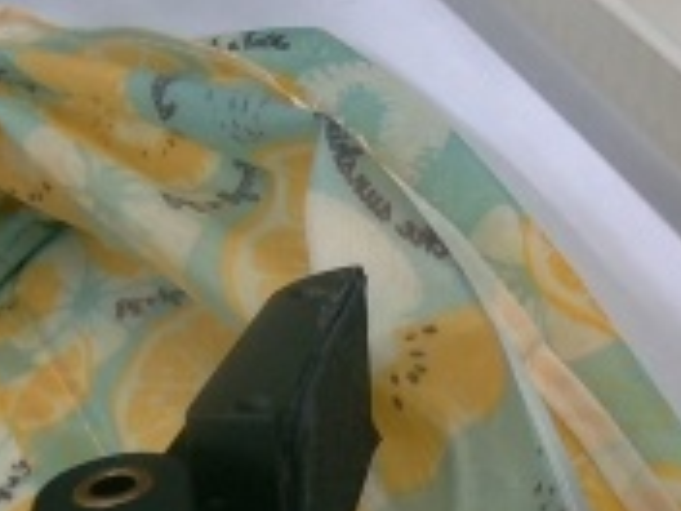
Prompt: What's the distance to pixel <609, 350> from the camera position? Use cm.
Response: Somewhere near 15.8 cm.

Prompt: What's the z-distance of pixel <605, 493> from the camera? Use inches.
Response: About 5.1 in.

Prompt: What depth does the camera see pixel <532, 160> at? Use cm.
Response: It's about 21.9 cm away.

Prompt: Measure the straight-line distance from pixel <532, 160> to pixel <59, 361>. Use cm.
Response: Roughly 12.9 cm in a straight line.

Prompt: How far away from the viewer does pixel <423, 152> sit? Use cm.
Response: Pixel <423, 152> sits about 20.2 cm away.

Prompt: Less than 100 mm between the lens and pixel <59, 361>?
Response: No

